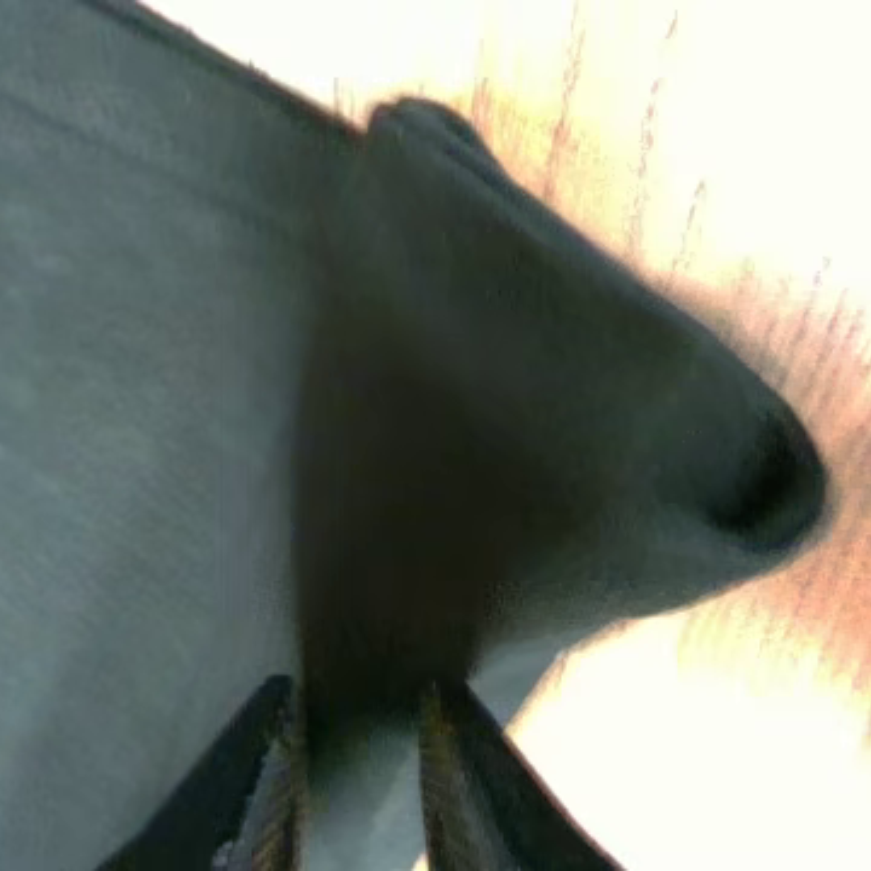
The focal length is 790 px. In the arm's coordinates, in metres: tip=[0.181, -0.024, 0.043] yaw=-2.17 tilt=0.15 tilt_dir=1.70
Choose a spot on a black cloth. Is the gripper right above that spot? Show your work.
Black cloth: pixel (122, 373)
Spot straight below the gripper: (391, 500)
Error right in the picture ≈ -0.047 m
Error up in the picture ≈ 0.019 m
Picture right, in the arm's axes = (cos(yaw), sin(yaw)) = (cos(-2.17), sin(-2.17)) = (-0.564, -0.826)
Picture up, in the arm's axes = (-sin(yaw), cos(yaw)) = (0.826, -0.564)
Move = error right · picture right + error up · picture up = -0.047 · (-0.564, -0.826) + 0.019 · (0.826, -0.564) = (0.042, 0.028) m
Target = tip + move = (0.181, -0.024) + (0.042, 0.028) = (0.223, 0.004) m
Length of the move = √(0.042² + 0.028²) = 0.050 m
Lined up (within 0.02 m)? 0.050 ≥ 0.02, so no
